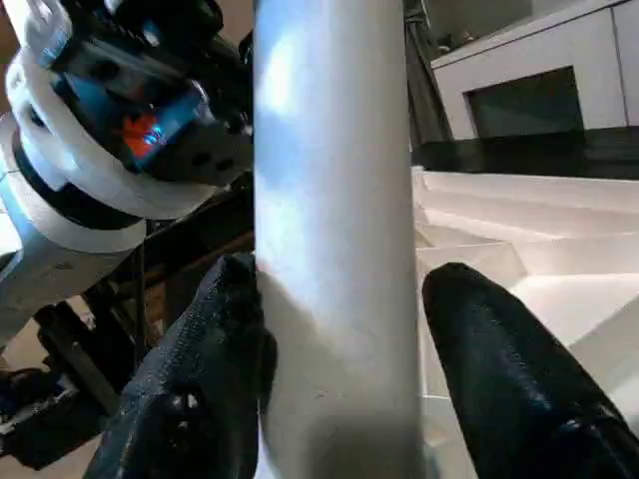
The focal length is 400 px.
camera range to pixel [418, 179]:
71.8 centimeters
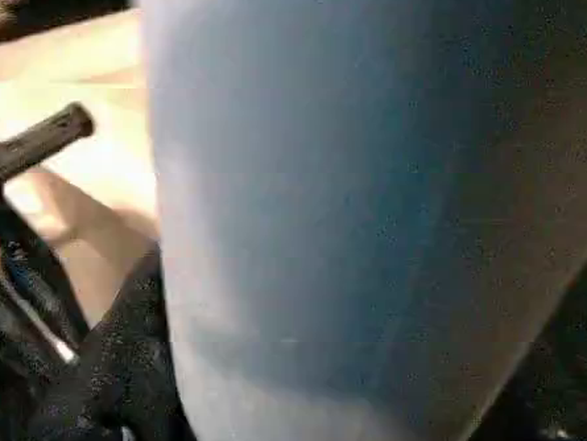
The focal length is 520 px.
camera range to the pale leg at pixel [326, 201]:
4.6 centimeters
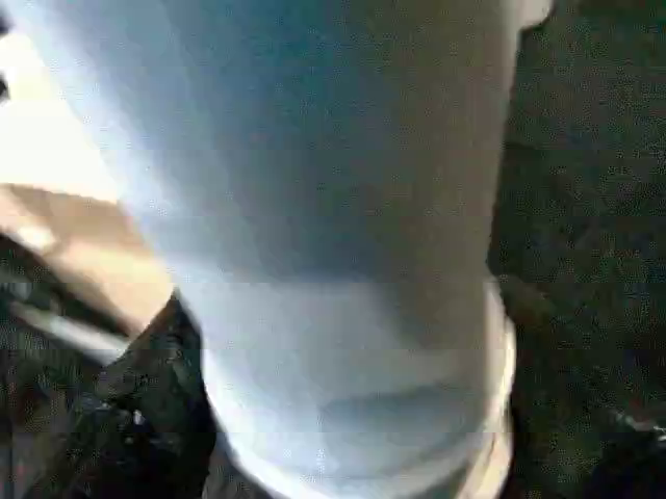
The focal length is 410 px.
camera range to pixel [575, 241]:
20.5 centimeters
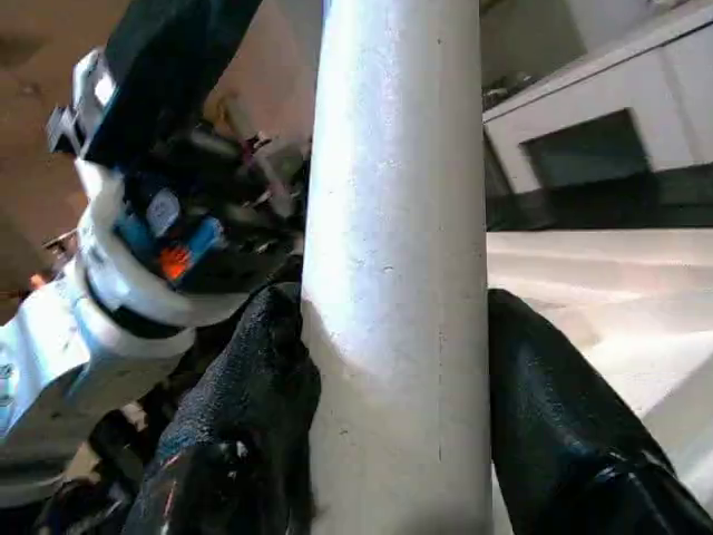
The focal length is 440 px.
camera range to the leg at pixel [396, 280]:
8.4 centimeters
